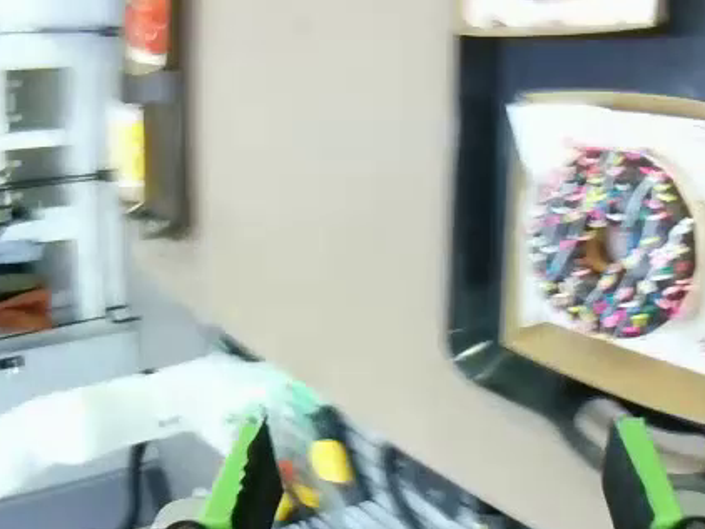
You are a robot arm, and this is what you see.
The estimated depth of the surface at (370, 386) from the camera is 51 centimetres.
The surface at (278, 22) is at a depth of 54 centimetres.
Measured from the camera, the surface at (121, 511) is 429 centimetres away.
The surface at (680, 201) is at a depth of 24 centimetres.
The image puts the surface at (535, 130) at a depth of 30 centimetres.
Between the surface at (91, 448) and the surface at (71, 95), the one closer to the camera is the surface at (91, 448).
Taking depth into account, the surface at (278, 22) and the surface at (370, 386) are 35 centimetres apart.
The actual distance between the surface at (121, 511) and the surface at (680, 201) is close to 493 centimetres.
